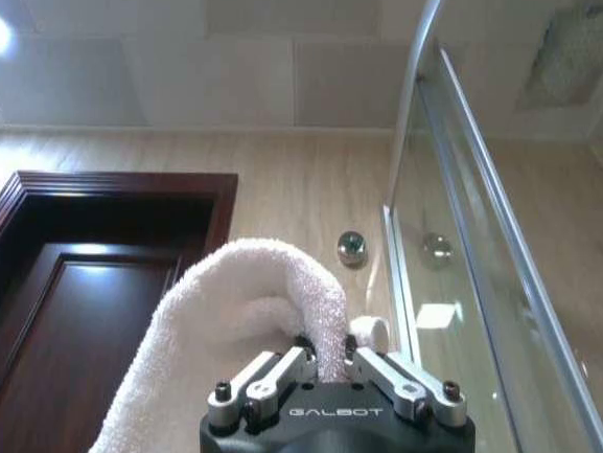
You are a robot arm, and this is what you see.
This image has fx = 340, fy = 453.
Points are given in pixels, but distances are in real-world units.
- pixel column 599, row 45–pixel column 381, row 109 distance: 0.684 m
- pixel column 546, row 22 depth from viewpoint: 1.076 m
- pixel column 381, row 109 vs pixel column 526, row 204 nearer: pixel column 526, row 204
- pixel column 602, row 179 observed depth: 1.163 m
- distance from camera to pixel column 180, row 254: 1.256 m
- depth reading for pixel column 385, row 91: 1.325 m
